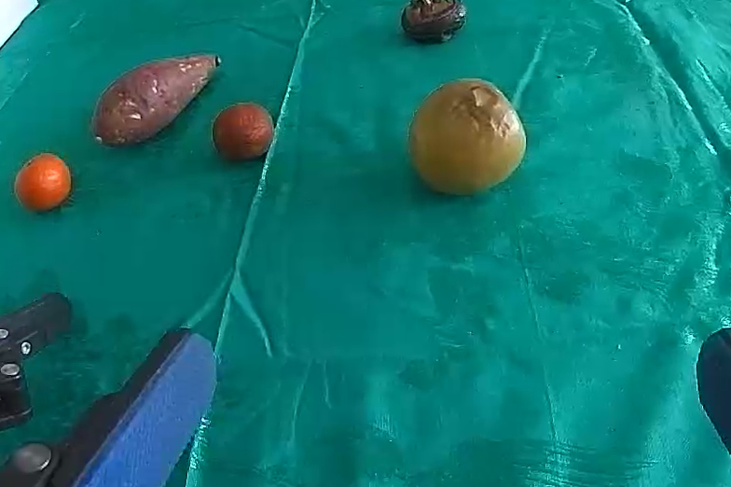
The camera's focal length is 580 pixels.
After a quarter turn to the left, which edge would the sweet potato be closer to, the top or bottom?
bottom
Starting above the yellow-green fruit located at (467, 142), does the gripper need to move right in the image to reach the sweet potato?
no
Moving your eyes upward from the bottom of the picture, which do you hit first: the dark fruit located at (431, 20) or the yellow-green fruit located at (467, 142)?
the yellow-green fruit
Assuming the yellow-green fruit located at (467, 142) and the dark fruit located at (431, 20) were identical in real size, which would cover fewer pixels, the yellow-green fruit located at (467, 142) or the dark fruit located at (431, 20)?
the dark fruit
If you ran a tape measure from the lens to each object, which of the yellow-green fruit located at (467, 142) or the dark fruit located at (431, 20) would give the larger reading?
the dark fruit
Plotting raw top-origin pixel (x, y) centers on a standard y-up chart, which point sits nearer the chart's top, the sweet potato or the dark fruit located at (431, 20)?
the sweet potato
